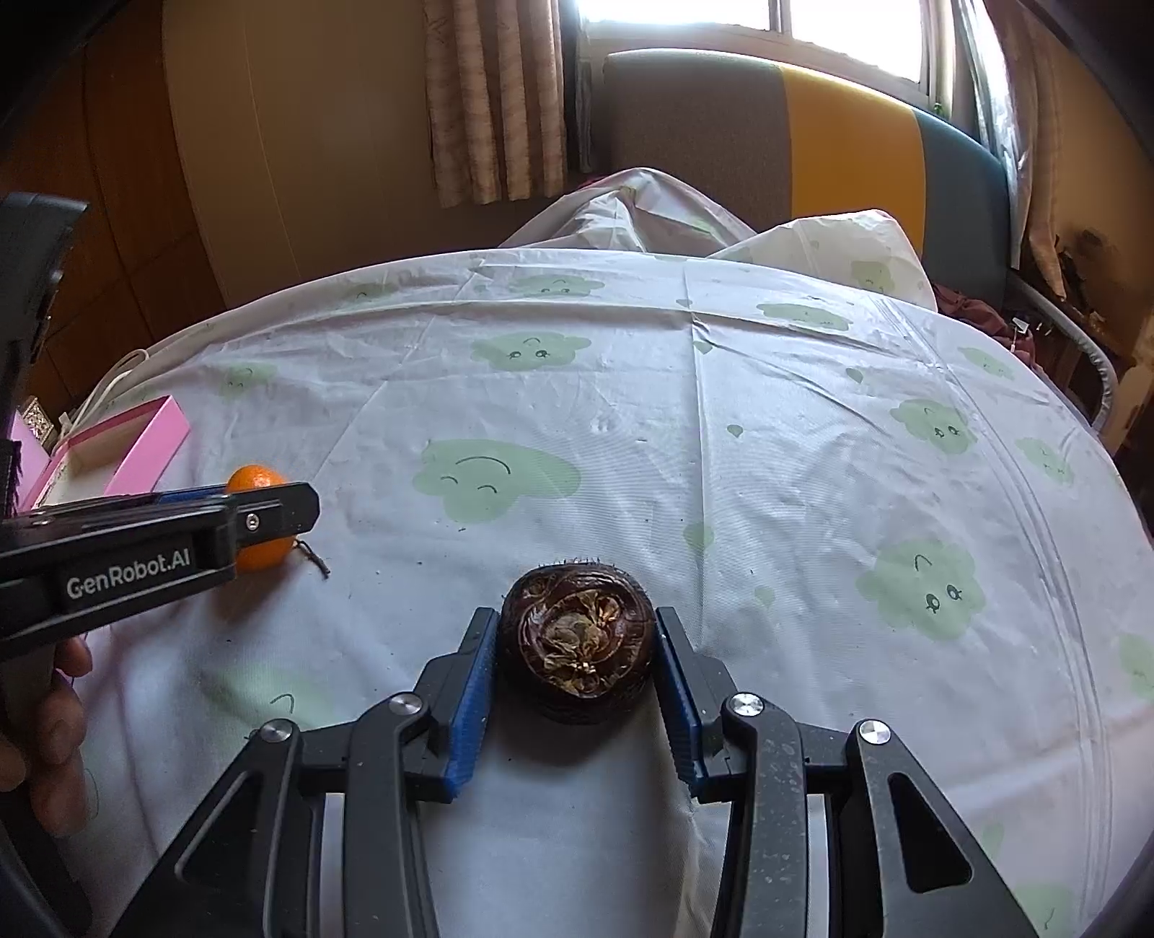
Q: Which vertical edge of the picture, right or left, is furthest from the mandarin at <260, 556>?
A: right
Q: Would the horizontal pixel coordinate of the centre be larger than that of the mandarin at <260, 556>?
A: yes
